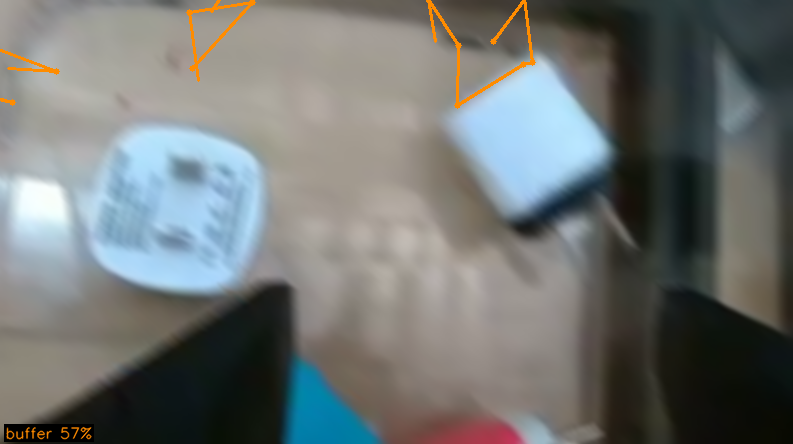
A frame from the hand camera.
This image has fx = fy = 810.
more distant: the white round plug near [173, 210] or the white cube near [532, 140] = white cube
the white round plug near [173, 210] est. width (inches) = 1.2
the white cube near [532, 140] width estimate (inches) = 1.3
